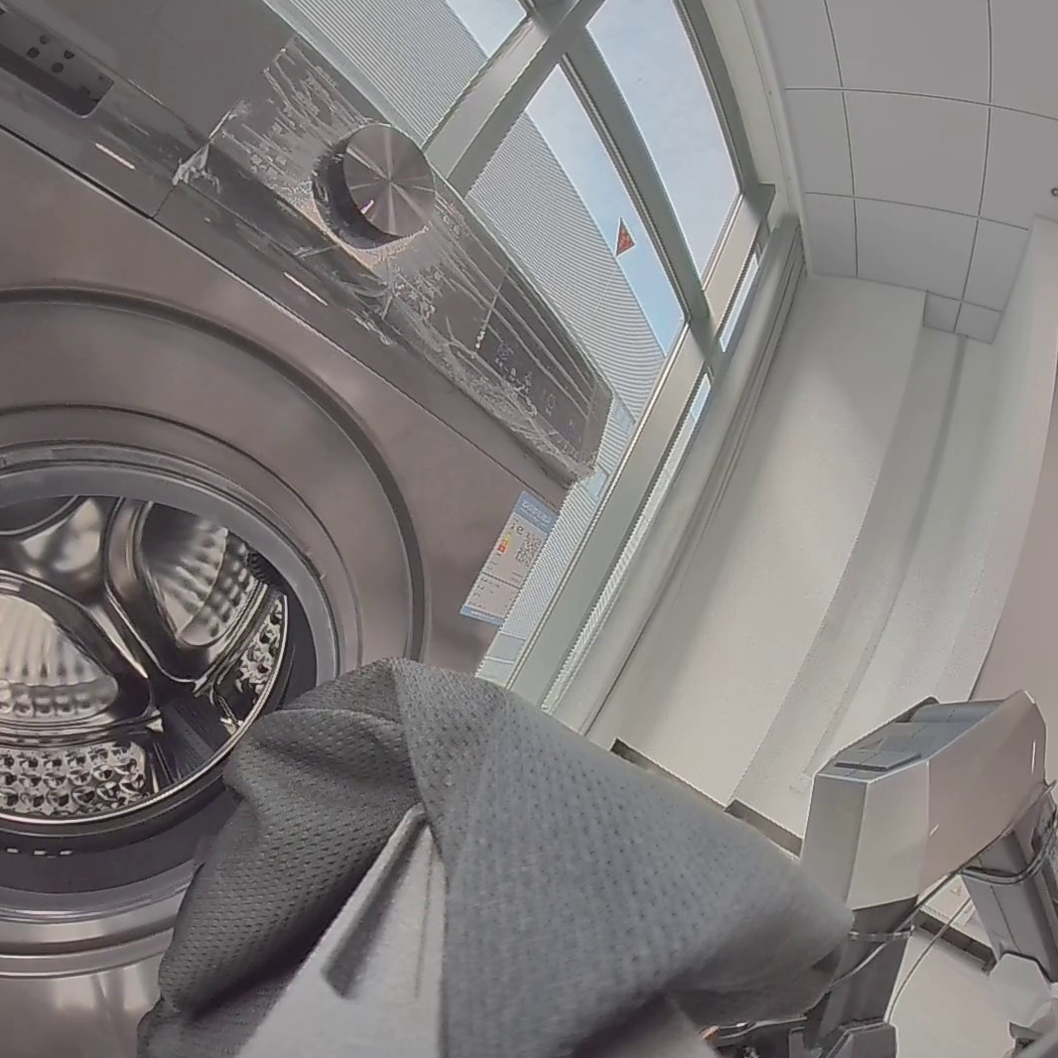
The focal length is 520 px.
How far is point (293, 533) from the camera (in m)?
0.285
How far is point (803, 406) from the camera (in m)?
2.292
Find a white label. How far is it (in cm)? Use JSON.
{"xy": [525, 532], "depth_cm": 42.3}
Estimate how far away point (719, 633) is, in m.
2.244
